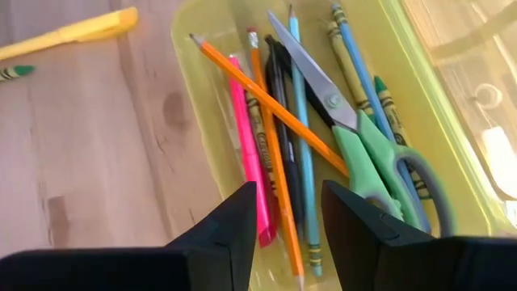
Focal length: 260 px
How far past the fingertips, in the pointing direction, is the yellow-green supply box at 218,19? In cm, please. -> Approx. 13.9 centimetres.
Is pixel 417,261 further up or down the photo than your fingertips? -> Down.
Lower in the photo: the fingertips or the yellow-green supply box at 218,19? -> The fingertips.
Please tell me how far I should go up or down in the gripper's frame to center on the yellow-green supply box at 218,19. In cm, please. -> Up: 7.8 centimetres.
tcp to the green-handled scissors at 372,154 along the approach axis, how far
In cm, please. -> Approx. 6.1 centimetres.
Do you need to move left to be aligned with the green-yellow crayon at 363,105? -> No.
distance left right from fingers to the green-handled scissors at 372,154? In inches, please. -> Right: 2.4 inches.
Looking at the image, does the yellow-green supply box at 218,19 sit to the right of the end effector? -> No.
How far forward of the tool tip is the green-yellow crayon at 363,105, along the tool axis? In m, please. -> Approx. 0.089 metres.
